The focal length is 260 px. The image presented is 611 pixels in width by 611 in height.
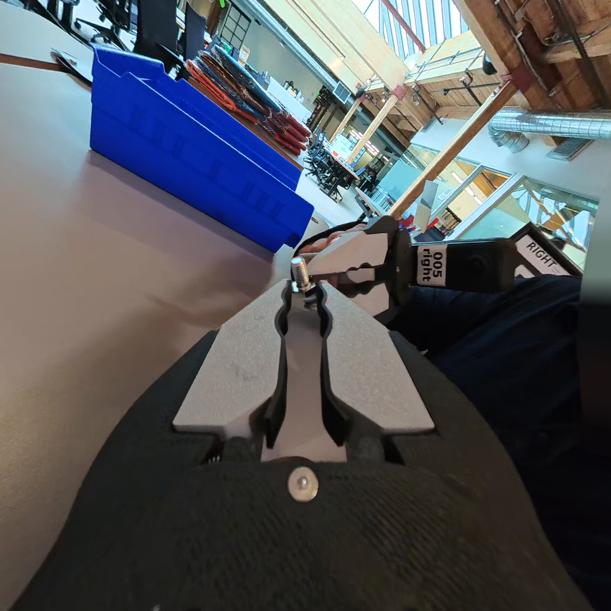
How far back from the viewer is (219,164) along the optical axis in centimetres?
32.7

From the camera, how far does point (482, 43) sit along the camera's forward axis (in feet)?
10.61

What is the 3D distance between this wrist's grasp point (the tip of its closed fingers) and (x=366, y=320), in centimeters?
6.1

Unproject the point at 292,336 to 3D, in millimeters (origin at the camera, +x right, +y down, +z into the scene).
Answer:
(-15, 37, 302)

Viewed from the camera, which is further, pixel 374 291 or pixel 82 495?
pixel 374 291

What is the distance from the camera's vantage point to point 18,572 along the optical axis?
0.10 meters

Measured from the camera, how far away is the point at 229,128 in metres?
0.47

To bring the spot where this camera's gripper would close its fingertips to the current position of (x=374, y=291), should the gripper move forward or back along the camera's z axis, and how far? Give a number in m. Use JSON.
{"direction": "forward", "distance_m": 0.051}

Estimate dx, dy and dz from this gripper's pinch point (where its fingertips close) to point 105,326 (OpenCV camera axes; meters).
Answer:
(-0.139, 0.029, 0.026)

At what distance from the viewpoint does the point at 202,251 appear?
309mm

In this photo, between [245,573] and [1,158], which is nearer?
[245,573]

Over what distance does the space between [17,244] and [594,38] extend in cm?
462.8

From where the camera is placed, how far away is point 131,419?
2.56 inches

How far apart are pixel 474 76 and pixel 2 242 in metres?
6.05

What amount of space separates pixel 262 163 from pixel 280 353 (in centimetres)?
52.0

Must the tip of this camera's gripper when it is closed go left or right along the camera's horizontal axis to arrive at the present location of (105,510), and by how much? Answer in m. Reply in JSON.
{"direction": "left", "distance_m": 0.038}

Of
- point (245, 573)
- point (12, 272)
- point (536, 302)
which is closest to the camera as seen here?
point (245, 573)

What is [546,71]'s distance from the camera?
3.14 m

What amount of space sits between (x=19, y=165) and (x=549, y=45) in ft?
16.60

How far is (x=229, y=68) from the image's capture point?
134.1 cm

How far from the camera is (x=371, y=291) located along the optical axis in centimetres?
19.9

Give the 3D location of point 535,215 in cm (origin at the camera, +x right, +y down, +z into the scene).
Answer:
(366.9, -143.8, 408.5)

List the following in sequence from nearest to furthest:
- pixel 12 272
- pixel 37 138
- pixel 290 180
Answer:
pixel 12 272 < pixel 37 138 < pixel 290 180

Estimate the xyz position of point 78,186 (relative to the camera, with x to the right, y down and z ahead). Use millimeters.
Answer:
(-227, -119, 257)

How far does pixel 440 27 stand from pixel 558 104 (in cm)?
261.4

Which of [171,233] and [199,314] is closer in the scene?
[199,314]

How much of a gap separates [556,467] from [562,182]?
15.316 ft
